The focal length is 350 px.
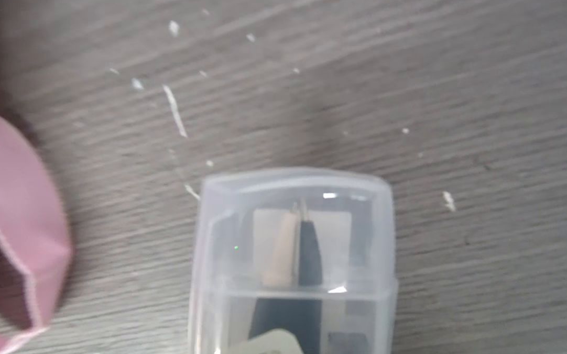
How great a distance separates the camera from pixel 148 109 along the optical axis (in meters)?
0.12

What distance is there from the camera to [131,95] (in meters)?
0.12

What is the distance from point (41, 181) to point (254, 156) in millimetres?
75

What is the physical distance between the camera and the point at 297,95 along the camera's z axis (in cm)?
11.3

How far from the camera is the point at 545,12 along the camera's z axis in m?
0.10

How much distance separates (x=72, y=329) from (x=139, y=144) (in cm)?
7.2

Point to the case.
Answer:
[293,256]

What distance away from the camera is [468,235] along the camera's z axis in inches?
4.10

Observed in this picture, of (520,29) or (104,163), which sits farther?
(104,163)

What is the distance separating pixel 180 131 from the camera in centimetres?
12.0

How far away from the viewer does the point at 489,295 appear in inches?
4.06

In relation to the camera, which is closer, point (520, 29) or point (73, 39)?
point (520, 29)

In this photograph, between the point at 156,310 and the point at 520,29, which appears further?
the point at 156,310

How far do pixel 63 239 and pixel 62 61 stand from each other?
57 mm

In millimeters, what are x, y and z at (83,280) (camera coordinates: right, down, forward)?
(-74, 37, 128)

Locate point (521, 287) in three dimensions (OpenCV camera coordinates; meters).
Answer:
(0.071, 0.031, 0.102)

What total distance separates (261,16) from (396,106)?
0.05 m

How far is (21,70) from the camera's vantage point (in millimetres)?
129
